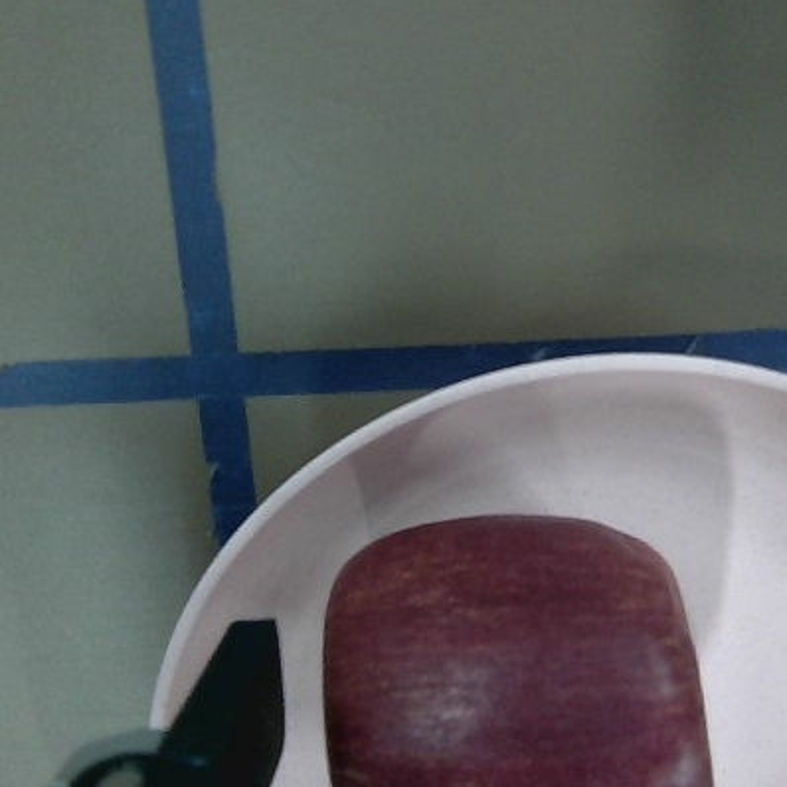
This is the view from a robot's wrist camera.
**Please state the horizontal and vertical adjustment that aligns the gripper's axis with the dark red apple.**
left by 0.7 centimeters / down by 0.4 centimeters

